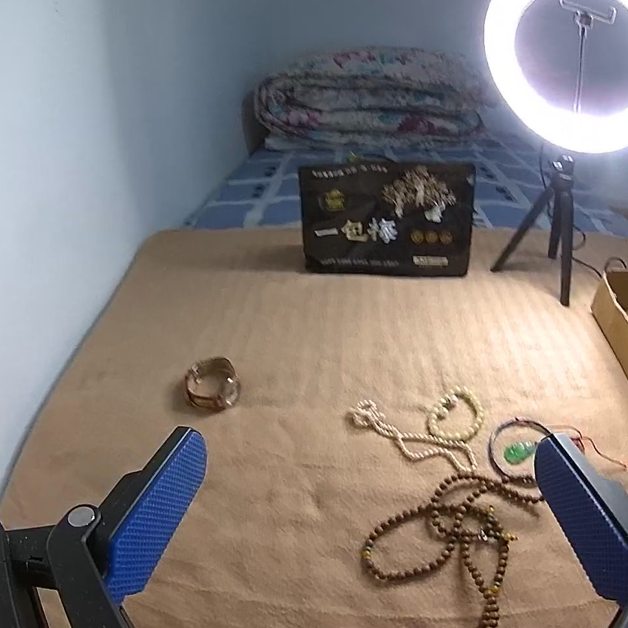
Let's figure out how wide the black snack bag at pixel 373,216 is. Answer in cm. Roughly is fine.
16 centimetres.
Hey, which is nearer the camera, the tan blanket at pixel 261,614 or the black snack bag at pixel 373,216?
The tan blanket.
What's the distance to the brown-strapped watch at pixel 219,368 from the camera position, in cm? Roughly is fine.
40 centimetres.
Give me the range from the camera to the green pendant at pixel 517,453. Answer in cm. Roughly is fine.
33 centimetres.
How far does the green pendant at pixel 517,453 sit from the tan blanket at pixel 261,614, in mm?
254 millimetres.
